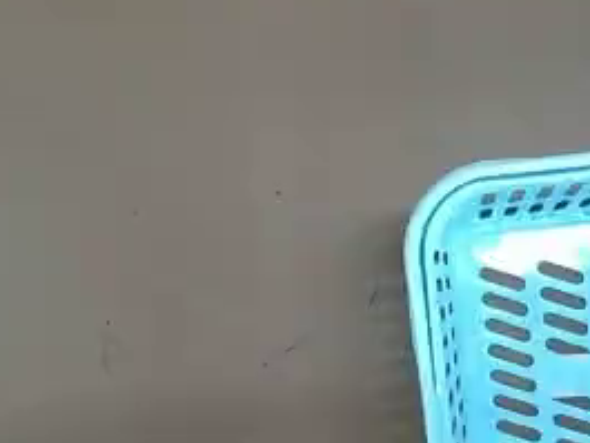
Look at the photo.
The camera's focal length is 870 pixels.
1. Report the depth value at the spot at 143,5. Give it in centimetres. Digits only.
66.3
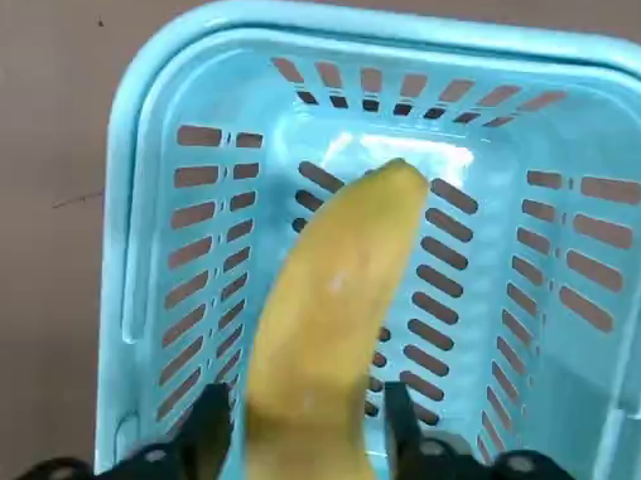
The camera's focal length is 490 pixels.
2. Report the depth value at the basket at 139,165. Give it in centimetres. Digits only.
16.6
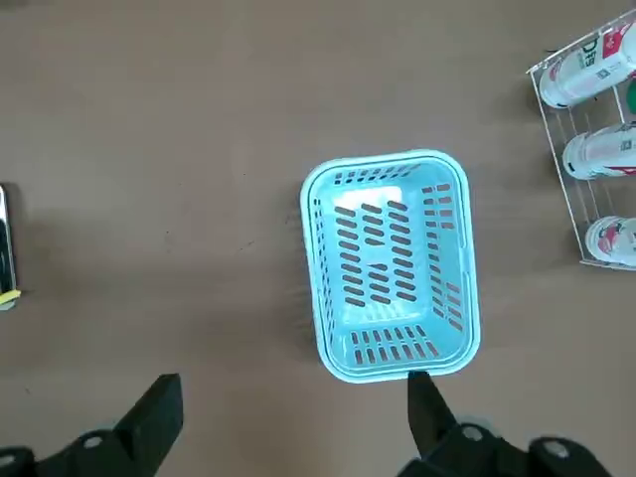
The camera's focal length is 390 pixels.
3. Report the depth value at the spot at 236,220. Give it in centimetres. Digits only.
61.5
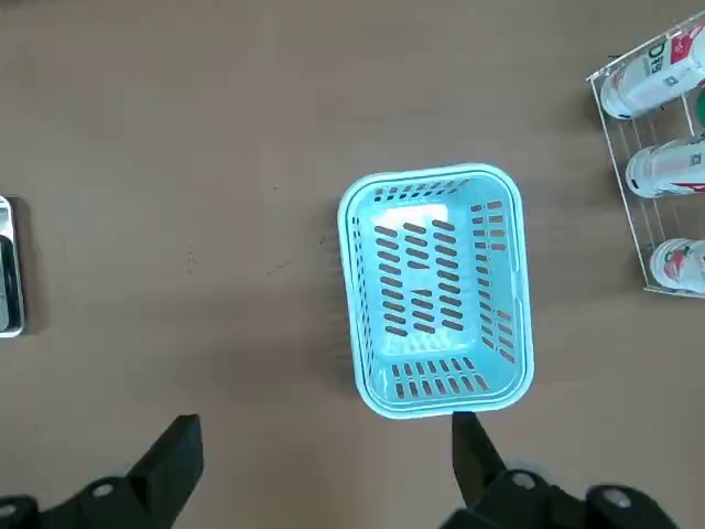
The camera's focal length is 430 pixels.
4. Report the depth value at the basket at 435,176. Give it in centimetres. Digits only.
45.9
